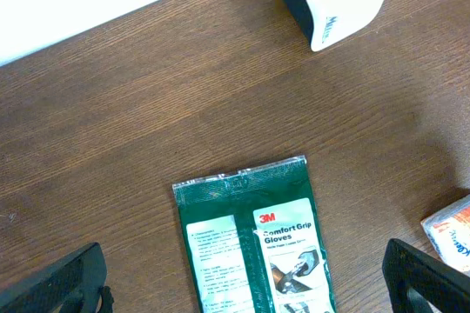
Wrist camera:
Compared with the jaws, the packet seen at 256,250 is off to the right.
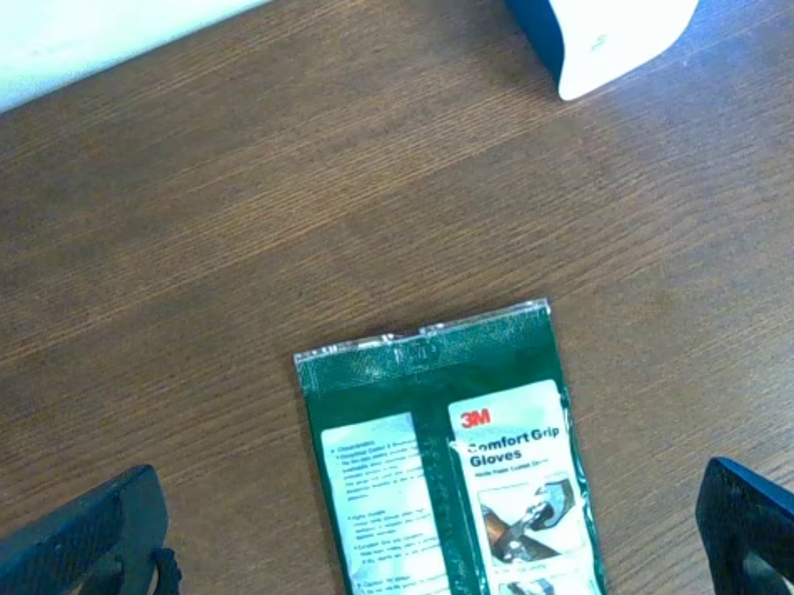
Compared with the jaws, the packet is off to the right.
